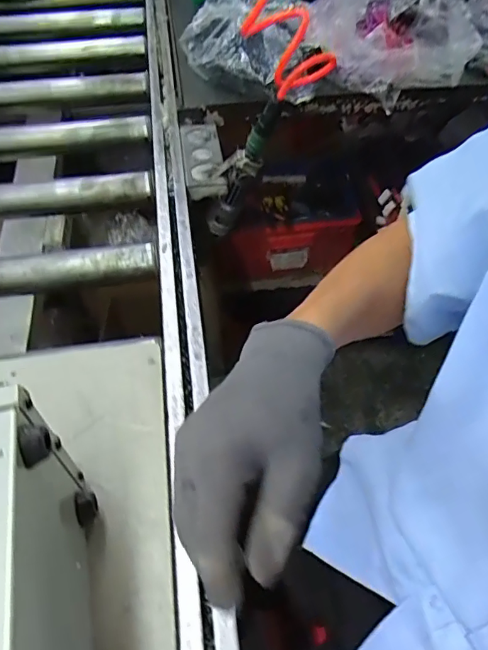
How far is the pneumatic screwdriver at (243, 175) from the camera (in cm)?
67.6
